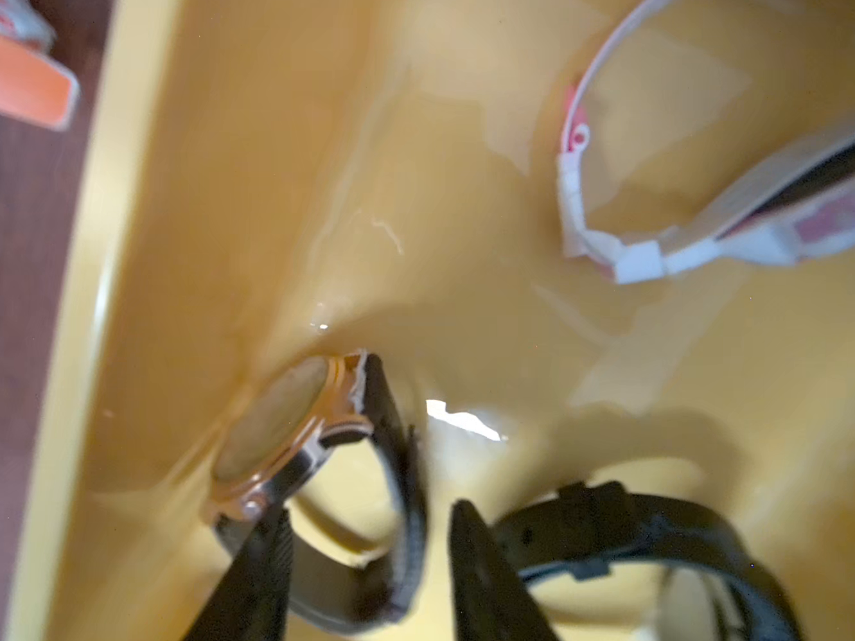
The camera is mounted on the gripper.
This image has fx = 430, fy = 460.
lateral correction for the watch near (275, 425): Left
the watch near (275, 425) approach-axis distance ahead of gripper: 11 millimeters
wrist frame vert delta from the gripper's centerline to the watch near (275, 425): Up 18 millimeters
